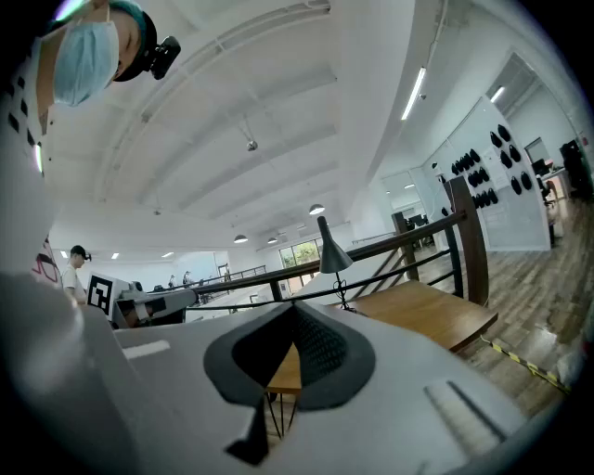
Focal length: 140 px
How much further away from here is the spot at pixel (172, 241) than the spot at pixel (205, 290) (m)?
By about 3.21 metres.
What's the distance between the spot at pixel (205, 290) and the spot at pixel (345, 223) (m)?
Around 7.61 metres, point to point.
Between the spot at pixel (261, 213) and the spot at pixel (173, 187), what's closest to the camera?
The spot at pixel (173, 187) is closer to the camera.
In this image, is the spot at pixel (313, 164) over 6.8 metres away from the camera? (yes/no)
no
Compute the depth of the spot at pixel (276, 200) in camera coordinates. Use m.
It's 5.80 metres away.
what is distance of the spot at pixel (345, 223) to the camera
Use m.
The depth is 7.71 metres.
